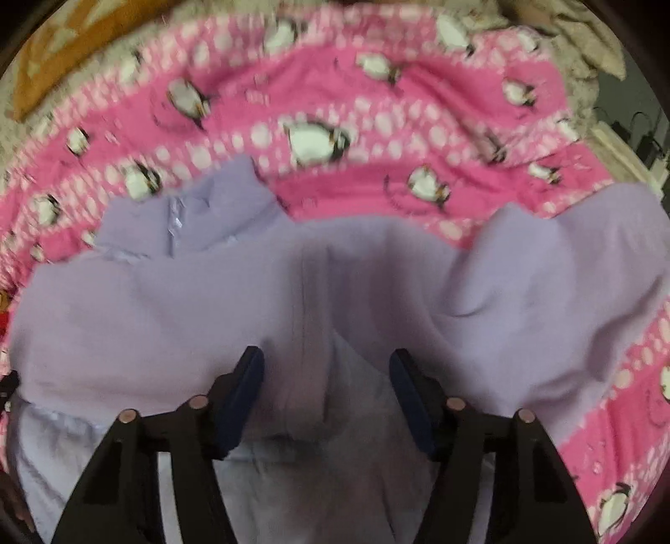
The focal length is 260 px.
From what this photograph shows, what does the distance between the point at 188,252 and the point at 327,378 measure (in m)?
0.151

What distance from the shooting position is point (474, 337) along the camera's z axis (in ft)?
0.403

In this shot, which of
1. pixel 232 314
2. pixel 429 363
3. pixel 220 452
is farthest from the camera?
pixel 232 314

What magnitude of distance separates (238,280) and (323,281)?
5.9 cm

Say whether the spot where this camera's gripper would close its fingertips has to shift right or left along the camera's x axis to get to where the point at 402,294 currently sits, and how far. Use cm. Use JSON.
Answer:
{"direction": "right", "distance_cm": 4.4}

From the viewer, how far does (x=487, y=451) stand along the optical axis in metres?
0.061

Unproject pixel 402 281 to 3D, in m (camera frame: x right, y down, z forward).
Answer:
(0.046, -0.002, 0.148)

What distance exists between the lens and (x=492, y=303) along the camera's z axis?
0.134 m

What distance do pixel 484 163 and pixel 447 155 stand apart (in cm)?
4.9

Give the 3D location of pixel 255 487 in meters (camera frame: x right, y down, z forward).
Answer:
(-0.033, 0.096, 0.091)

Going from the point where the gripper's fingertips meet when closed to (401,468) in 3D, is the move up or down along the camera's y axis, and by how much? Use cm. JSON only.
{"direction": "down", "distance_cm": 5.1}

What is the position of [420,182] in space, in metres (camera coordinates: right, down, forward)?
(0.091, -0.098, 0.216)

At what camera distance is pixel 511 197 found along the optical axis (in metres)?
0.208

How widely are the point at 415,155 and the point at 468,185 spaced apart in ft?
0.220

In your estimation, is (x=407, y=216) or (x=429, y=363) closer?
(x=429, y=363)

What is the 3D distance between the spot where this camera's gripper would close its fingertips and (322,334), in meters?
0.014

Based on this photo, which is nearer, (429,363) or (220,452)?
(220,452)

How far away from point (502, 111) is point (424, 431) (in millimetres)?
288

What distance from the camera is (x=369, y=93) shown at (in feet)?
0.595

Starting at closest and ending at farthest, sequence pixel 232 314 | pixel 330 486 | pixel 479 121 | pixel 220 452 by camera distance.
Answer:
1. pixel 220 452
2. pixel 330 486
3. pixel 232 314
4. pixel 479 121

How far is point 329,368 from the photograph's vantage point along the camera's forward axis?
0.129 meters

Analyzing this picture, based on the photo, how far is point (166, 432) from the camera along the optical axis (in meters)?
0.061

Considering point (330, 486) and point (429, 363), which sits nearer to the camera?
point (330, 486)

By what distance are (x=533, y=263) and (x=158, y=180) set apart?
33.6 centimetres

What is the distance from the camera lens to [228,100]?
0.178 metres

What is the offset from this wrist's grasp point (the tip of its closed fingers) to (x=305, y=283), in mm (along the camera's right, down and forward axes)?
(-12, -38, 30)

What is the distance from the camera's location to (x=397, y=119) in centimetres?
19.0
